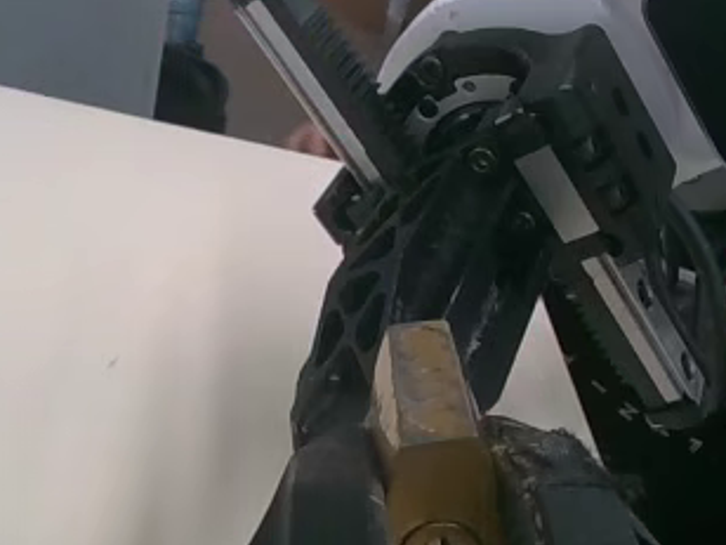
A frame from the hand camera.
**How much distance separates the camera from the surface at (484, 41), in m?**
around 0.170 m

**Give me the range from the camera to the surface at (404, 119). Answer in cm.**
around 17.5 cm

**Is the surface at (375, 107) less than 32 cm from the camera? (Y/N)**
Y

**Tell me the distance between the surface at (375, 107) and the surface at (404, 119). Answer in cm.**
around 0.7 cm

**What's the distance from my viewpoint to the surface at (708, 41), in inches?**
around 6.0 in

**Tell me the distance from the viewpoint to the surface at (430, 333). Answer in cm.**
around 11.4 cm

